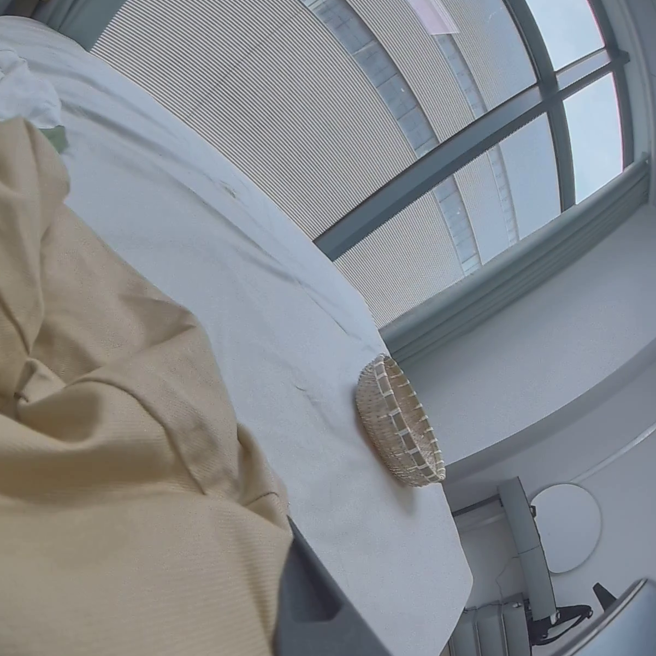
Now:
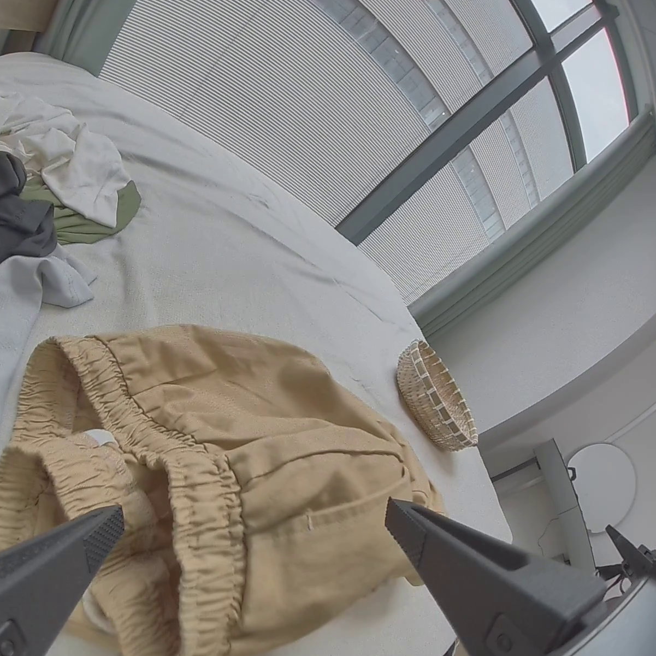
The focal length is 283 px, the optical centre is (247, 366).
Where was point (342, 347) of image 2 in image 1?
[289, 348]
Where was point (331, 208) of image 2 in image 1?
[312, 222]
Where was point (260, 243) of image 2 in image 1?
[208, 221]
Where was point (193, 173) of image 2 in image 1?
[149, 142]
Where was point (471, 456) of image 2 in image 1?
[434, 493]
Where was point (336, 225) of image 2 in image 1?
[314, 238]
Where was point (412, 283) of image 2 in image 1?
[383, 307]
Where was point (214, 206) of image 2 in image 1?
[162, 174]
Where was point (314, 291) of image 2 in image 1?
[265, 282]
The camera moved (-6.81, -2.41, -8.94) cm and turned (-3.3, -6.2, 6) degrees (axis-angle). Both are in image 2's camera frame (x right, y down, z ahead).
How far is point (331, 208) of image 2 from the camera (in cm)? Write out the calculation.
In image 1: (312, 222)
Lens distortion: too large to triangulate
Estimated depth ≈ 128.2 cm
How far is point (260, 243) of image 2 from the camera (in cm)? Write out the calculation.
In image 1: (208, 221)
Lens distortion: too large to triangulate
Estimated depth ≈ 50.7 cm
